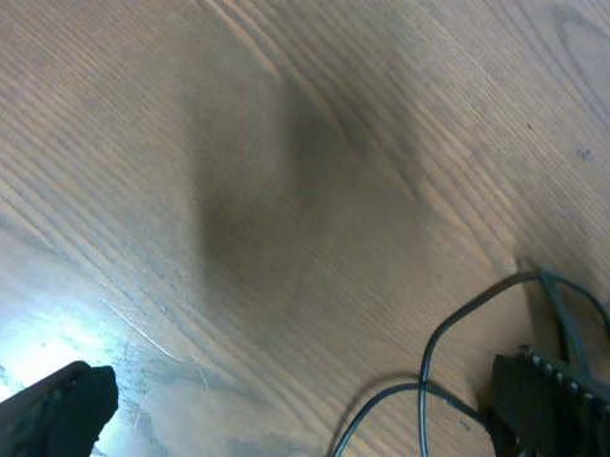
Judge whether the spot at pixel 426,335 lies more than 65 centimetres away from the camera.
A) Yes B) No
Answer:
B
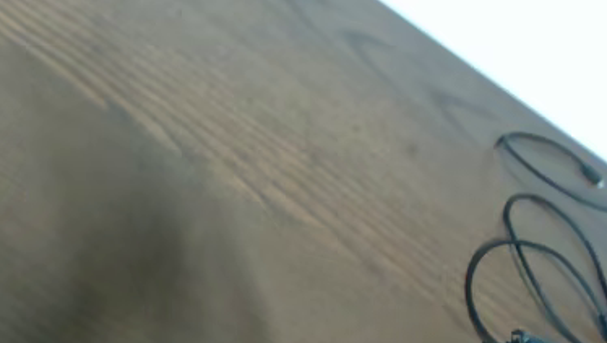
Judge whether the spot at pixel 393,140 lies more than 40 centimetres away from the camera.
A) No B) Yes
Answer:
B
